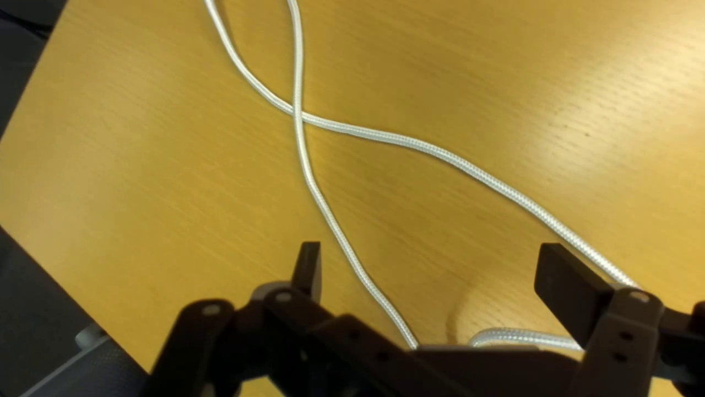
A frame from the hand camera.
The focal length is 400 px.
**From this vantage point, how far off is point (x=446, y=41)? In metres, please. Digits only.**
0.259

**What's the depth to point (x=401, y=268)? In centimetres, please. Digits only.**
27.2

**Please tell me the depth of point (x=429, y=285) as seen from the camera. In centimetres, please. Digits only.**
26.7

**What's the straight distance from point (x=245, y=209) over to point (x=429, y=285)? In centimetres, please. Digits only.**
14.5

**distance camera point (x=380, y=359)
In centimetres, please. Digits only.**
8.4

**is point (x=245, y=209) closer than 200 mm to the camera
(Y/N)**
N

